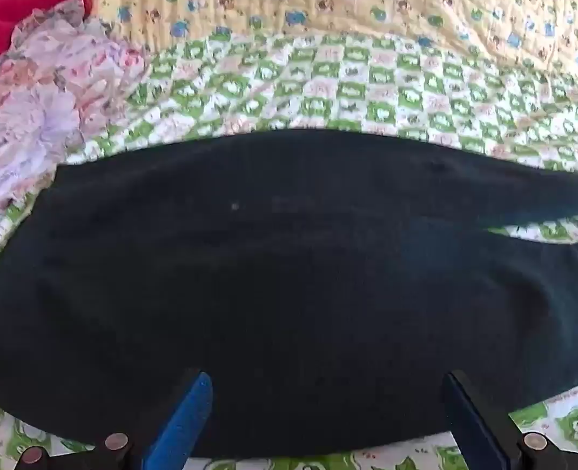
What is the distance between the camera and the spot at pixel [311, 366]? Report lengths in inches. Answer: The camera is 5.9in from the spot at pixel [311, 366].
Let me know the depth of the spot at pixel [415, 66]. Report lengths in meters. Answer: Depth: 0.444m.
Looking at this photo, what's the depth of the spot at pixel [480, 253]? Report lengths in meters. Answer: Maybe 0.205m.
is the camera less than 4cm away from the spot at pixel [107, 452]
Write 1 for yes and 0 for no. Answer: 0
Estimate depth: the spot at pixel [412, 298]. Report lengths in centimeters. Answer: Roughly 17.7cm from the viewpoint.
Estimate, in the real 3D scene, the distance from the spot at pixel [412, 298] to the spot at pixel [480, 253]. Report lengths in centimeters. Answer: Looks like 7.4cm.
